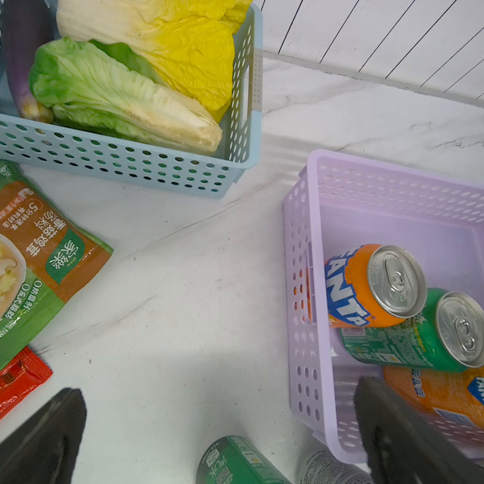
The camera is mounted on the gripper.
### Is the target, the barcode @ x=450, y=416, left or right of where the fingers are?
Right.

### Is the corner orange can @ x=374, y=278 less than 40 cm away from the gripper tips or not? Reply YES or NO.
YES.

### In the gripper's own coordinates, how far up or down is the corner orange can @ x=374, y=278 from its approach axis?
Down by 2.9 cm.

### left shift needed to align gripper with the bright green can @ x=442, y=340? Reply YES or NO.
NO.

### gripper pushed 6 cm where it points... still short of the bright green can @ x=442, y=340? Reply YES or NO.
YES.

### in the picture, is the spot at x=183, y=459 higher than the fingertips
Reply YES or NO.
NO.

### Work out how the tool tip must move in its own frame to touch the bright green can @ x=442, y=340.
Right by 18.1 cm / down by 6.7 cm / forward by 9.1 cm.

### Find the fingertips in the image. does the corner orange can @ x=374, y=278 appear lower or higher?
Higher.

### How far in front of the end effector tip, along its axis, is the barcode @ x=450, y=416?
Around 8.5 cm.

